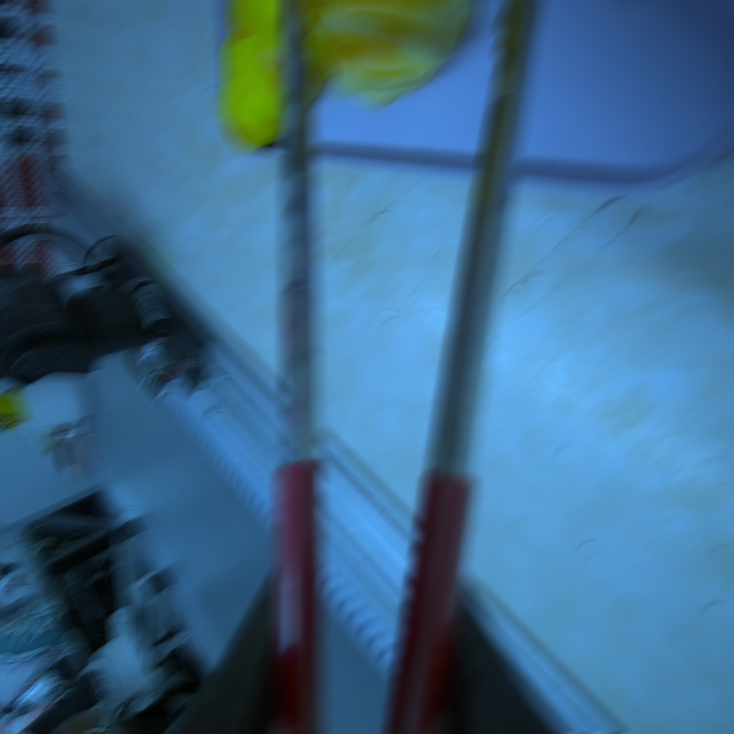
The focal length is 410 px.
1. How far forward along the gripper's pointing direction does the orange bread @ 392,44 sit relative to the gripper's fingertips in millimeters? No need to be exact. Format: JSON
{"value_mm": 124}
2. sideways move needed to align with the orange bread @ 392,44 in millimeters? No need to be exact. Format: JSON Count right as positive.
{"right_mm": 13}
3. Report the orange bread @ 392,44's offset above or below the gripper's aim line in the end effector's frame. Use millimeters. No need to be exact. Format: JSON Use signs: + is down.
{"down_mm": -117}
